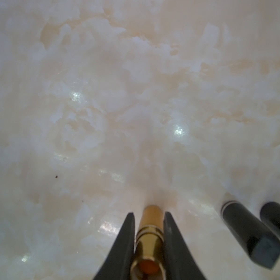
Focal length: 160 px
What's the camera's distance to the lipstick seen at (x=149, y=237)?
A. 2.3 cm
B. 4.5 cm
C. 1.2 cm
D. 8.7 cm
D
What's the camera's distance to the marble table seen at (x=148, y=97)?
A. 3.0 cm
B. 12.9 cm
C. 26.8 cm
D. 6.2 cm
B
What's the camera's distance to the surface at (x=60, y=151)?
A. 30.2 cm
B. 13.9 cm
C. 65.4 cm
B
